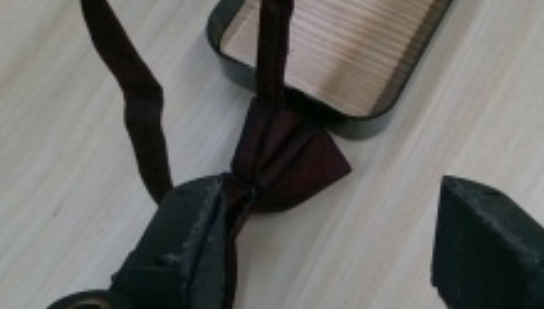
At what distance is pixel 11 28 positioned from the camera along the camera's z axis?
0.311 metres

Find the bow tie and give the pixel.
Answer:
(285, 159)

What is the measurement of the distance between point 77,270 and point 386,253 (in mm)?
150

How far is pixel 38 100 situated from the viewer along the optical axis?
0.966ft

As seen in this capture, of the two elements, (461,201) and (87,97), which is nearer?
(461,201)

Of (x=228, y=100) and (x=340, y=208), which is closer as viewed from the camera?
(x=340, y=208)

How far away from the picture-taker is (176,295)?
72 mm

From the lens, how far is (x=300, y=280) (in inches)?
9.82

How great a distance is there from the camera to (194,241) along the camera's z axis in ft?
0.263

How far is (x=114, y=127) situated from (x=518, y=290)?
24.4cm

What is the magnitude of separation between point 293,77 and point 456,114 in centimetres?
8.4

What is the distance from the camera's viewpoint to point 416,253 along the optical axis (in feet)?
0.814

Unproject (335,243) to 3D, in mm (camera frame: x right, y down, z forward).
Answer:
(30, 43, 253)

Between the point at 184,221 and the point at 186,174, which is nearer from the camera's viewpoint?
the point at 184,221

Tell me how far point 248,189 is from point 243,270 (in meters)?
0.039

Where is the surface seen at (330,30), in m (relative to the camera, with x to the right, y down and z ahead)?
(0.030, -0.063, 0.279)

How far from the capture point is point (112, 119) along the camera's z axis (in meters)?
0.286

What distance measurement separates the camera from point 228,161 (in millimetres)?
272
